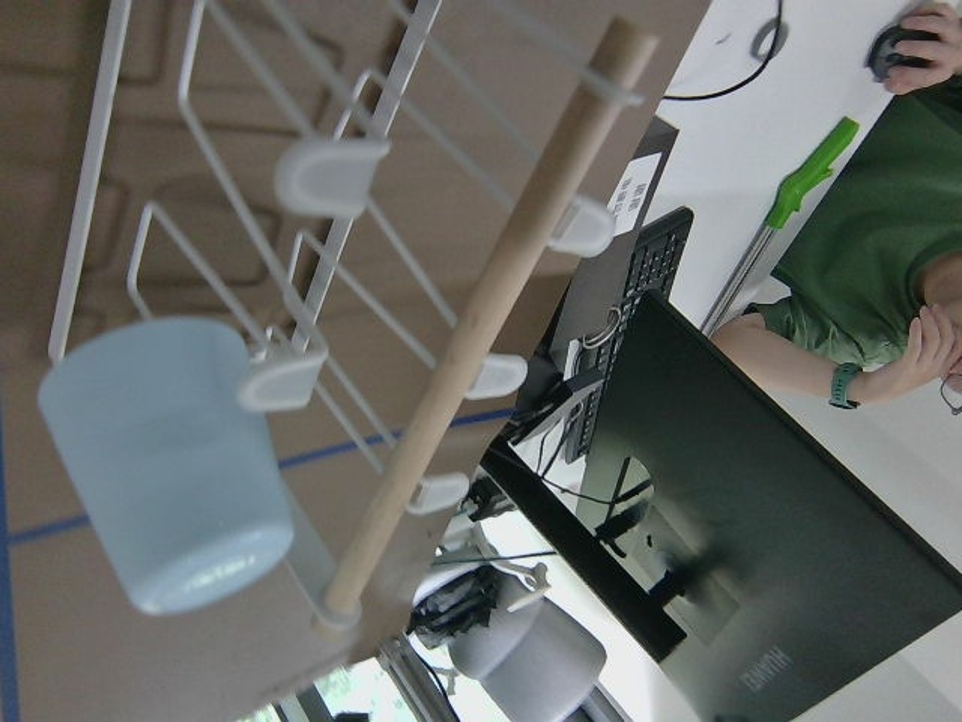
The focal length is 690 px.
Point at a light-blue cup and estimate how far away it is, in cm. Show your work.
Pixel: (172, 467)
Edge pixels: (123, 328), (229, 594)
Span in pixels = √((229 − 123)² + (594 − 328)²) = 286 px
Physical span ≈ 10.1 cm
Distance = focal length × physical span ÷ span in pixels = 690 × 10.1 ÷ 286 = 24.4 cm
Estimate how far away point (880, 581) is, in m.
0.488
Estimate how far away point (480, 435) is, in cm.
64.4
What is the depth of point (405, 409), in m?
0.543
